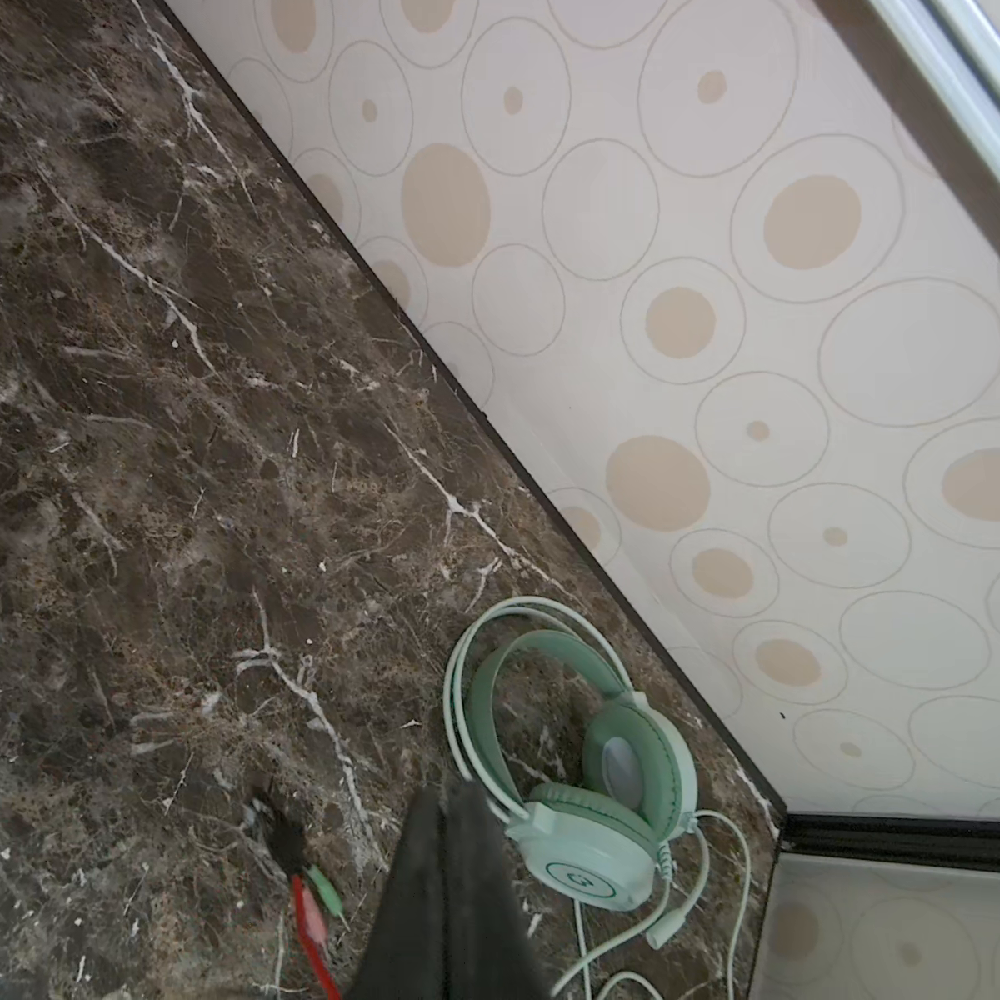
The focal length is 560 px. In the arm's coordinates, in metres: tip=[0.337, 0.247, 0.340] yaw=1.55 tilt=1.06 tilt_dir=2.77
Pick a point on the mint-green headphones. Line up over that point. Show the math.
Mint-green headphones: pixel (595, 835)
Where the gripper would land: (166, 817)
Error right in the picture ≈ 0.265 m
Error up in the picture ≈ -0.012 m
Picture right, in the arm's axes = (cos(yaw), sin(yaw)) = (cos(1.55), sin(1.55)) = (0.021, 1.000)
Picture up, in the arm's axes = (-sin(yaw), cos(yaw)) = (-1.000, 0.021)
Move = error right * picture right + error up * picture up = 0.265 * (0.021, 1.000) + (-0.012) * (-1.000, 0.021) = (0.018, 0.265) m
New position = tip + move = (0.337, 0.247) + (0.018, 0.265) = (0.355, 0.512) m
Length of the move = sqrt(0.018^2 + 0.265^2) = 0.266 m
Lined up to begin with (within 0.02 m)? 0.266 >= 0.02, so no
